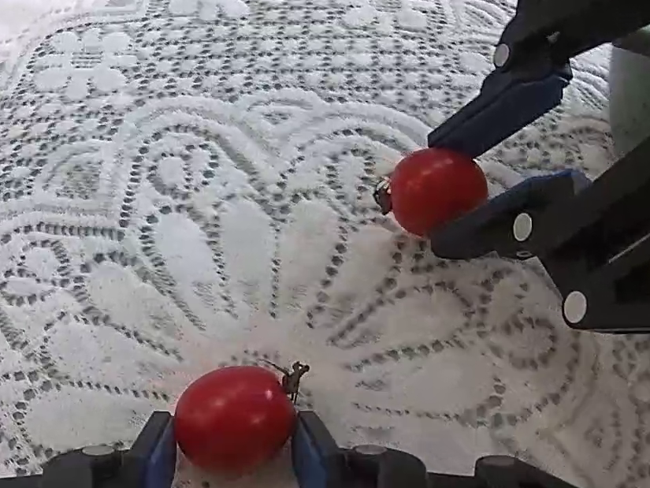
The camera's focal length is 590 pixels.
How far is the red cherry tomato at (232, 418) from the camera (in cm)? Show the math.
Actual size: about 2.8 cm
Edges: (209, 373), (257, 466)
Apparent size = sqrt((257 - 209)^2 + (466 - 373)^2) = 105 px
Distance = focal length * actual size / apparent size = 590 * 2.8 / 105 = 15.7 cm
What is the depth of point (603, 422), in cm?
16.4
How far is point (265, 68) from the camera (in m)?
0.241
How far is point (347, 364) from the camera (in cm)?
17.9
